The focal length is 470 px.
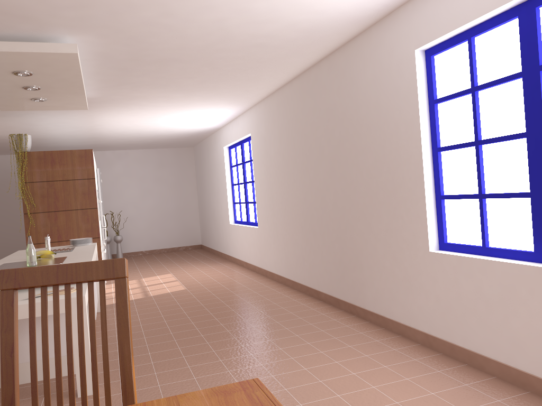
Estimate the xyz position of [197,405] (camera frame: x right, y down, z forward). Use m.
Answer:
(-0.17, 0.46, 1.08)

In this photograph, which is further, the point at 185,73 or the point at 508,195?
the point at 185,73

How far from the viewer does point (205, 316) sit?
484 centimetres

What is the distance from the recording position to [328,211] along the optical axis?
4.81m

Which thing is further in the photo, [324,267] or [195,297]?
[195,297]

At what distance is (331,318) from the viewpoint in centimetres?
439

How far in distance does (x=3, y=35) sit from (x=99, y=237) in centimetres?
343

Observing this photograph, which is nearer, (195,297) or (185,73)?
(185,73)

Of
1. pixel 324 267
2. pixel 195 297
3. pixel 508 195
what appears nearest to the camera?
pixel 508 195

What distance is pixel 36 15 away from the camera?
3081mm

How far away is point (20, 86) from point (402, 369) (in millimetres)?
3970

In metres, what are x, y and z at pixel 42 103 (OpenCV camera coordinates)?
(-2.43, -1.06, 4.99)

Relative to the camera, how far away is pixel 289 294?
5550 millimetres

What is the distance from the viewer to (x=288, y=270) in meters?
6.04

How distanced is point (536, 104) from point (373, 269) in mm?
1976

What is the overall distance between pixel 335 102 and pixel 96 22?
2.21 m

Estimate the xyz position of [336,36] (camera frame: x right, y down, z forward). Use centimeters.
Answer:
(56, -142, 399)

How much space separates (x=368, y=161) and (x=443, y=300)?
1337 millimetres

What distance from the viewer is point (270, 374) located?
3156 mm

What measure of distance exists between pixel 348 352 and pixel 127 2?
2.84 m

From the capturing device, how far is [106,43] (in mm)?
3713

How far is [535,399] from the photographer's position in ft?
8.22

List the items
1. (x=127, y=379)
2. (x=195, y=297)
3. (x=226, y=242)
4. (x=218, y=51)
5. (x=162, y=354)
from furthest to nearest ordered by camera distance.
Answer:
(x=226, y=242) > (x=195, y=297) > (x=218, y=51) > (x=162, y=354) > (x=127, y=379)
